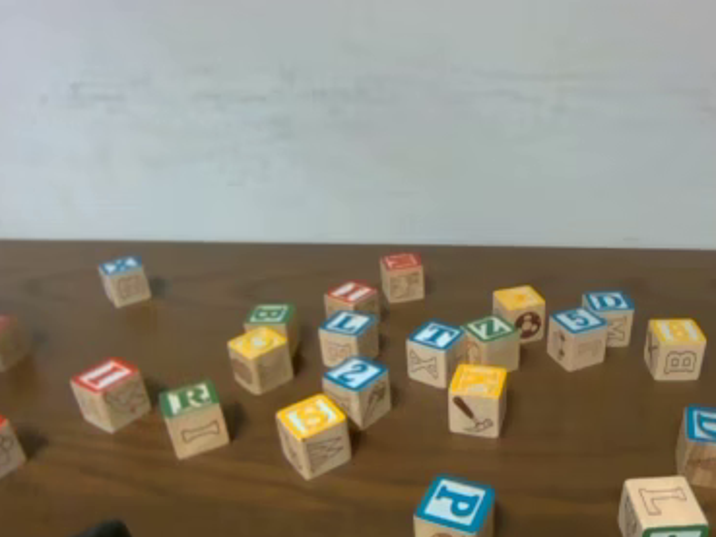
To close the gap between the block at <455, 516> and the yellow-faced cube at <311, 423> by moving only the block at <455, 516>, which way should the arm slide it in the image, right or left?

Left.

Which way should I push the yellow-faced cube at <311, 423> to get it closer to the block at <455, 516>: right or left, from the camera's view?

Right.

